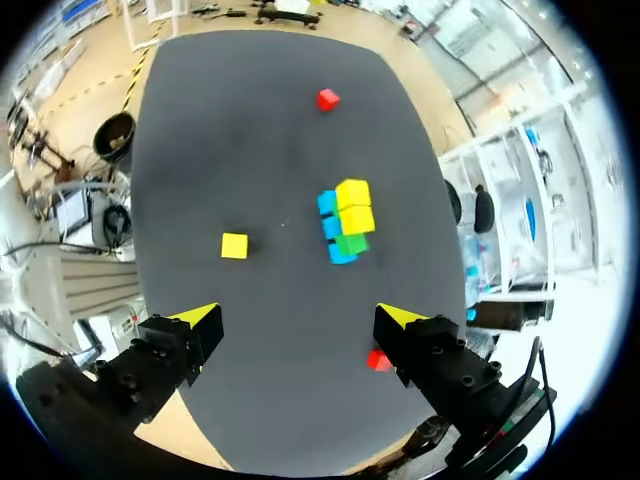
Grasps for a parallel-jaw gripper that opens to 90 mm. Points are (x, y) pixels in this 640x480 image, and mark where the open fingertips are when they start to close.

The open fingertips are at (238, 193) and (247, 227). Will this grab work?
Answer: No

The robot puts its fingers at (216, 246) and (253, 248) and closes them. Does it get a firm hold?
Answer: Yes

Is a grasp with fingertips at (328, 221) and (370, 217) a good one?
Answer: Yes

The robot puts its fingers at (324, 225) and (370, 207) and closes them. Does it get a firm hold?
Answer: Yes

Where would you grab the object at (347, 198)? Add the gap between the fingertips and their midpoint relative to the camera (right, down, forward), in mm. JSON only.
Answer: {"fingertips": [[344, 179], [352, 245]], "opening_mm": 90, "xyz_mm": [57, -28, 276]}

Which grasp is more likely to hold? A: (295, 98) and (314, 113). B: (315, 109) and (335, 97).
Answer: B

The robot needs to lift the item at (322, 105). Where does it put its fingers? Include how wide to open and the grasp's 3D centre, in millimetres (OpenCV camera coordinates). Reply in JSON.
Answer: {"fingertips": [[316, 94], [335, 111]], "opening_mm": 55, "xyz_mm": [40, -258, 361]}

